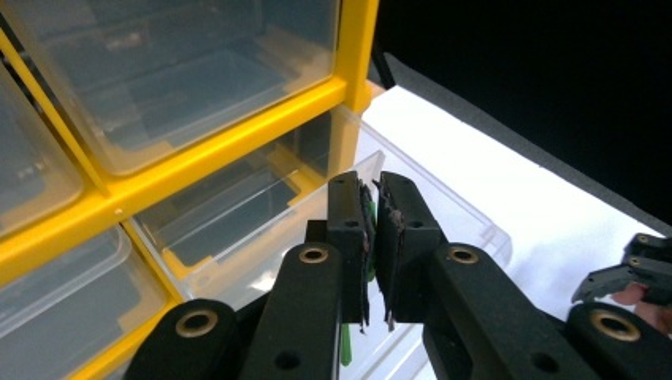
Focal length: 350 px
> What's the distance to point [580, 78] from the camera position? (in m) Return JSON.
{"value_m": 1.149}
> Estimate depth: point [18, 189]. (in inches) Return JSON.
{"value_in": 4.1}
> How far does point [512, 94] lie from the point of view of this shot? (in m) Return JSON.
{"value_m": 1.346}
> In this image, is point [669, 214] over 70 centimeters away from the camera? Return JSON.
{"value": true}
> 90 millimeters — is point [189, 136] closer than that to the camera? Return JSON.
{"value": false}
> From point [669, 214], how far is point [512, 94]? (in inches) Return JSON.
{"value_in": 26.3}
